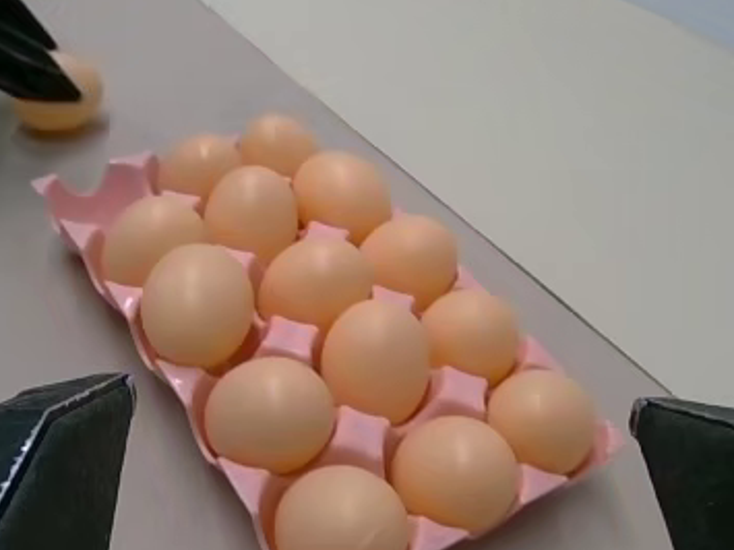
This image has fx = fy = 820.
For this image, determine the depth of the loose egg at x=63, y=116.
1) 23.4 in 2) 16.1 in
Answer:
2) 16.1 in
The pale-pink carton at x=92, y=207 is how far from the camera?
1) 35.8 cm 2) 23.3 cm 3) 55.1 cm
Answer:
1) 35.8 cm
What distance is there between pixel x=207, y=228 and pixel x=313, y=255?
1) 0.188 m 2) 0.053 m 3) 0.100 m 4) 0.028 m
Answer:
2) 0.053 m
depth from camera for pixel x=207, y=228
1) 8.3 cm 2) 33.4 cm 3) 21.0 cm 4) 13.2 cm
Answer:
2) 33.4 cm
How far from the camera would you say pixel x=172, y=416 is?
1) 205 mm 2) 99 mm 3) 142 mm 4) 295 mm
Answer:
4) 295 mm
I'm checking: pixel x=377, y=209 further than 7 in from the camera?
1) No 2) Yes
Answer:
2) Yes
